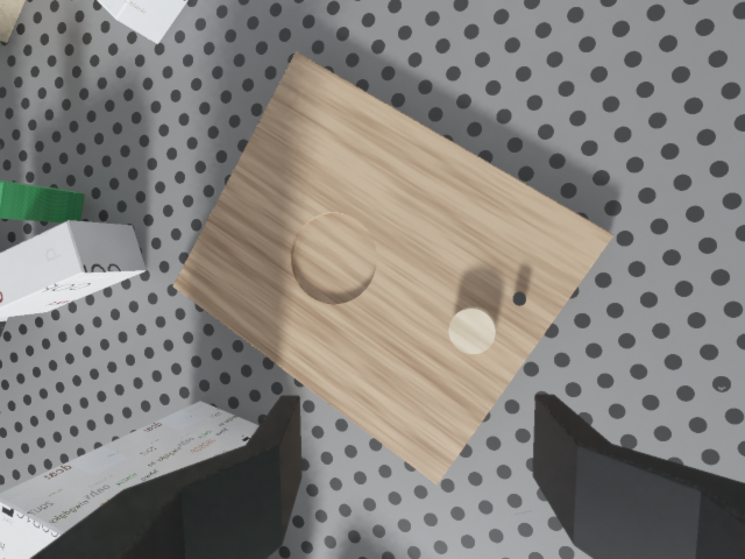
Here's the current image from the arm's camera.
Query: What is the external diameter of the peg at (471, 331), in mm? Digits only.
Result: 20
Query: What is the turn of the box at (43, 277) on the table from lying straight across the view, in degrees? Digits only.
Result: 19
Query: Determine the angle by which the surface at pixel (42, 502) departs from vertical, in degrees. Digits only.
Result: 0
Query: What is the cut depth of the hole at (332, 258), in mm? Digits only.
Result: 3
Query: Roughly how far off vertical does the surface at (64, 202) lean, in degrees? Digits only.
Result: 0
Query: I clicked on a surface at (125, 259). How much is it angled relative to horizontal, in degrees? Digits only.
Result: 90
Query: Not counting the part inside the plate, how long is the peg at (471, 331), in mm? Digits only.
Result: 10
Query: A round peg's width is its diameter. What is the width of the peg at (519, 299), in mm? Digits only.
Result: 6
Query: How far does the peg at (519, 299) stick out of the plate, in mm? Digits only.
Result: 6
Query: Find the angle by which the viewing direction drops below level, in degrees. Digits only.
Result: 74
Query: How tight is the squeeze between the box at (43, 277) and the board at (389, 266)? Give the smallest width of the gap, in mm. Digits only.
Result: 26
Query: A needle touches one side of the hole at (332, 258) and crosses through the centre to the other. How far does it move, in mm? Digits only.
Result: 46
